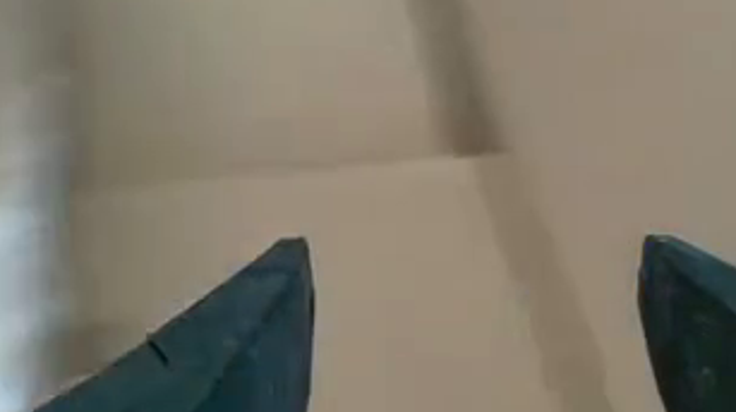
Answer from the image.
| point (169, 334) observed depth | 8cm |
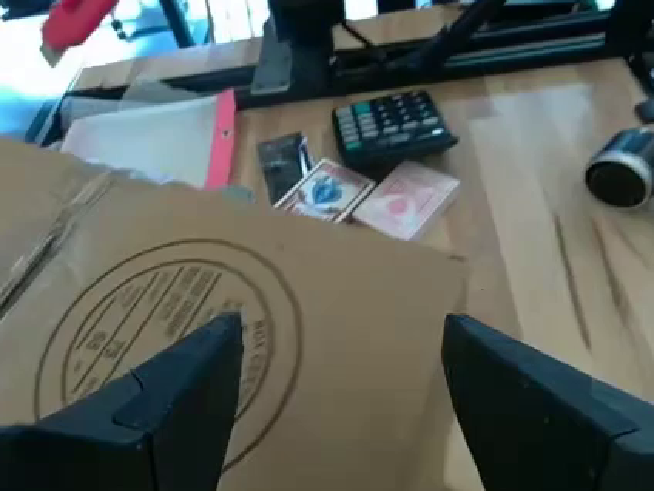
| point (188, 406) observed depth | 7cm |
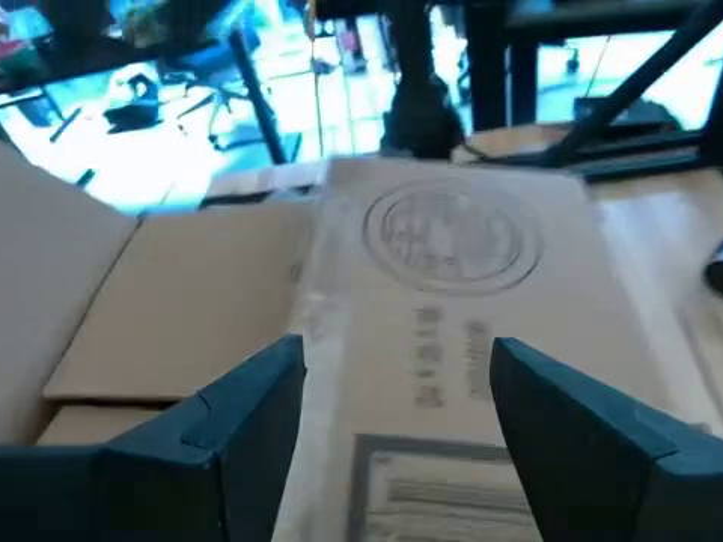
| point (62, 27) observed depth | 205cm |
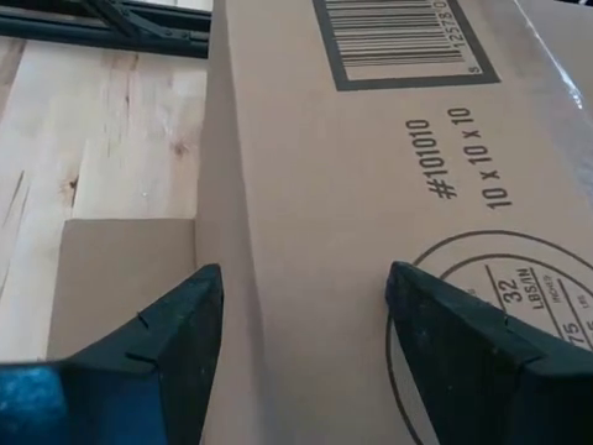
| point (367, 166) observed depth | 13cm |
